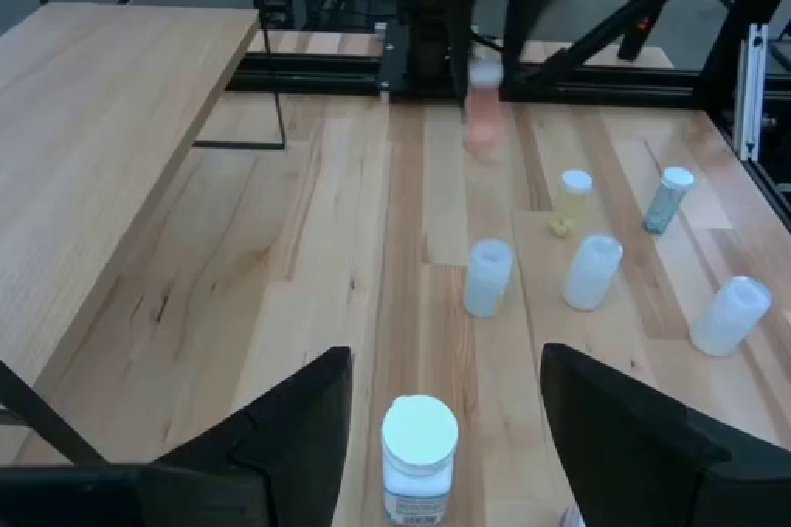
true width of the white bottle at 417,423 - 36mm
measured depth of the white bottle at 417,423 - 259mm
